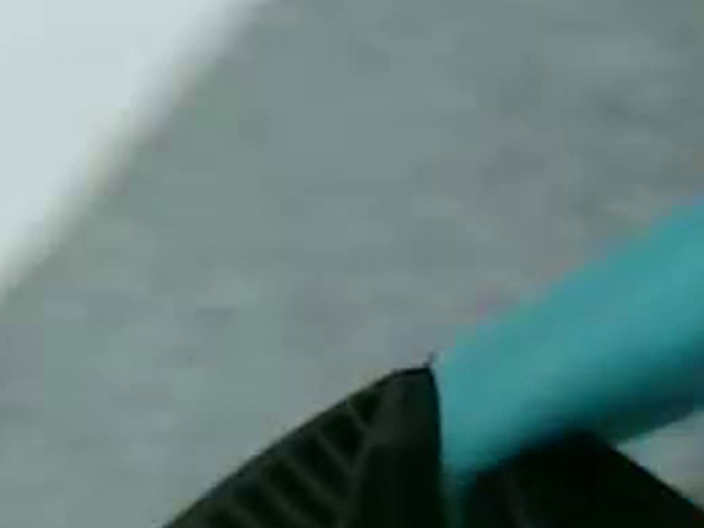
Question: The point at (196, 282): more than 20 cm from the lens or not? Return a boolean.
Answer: true

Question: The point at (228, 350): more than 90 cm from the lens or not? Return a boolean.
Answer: false

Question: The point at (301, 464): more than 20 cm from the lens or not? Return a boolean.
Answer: false

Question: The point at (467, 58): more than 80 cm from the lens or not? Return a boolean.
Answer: false

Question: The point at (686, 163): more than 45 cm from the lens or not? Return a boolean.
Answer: false

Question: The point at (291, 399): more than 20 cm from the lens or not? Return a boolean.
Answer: true

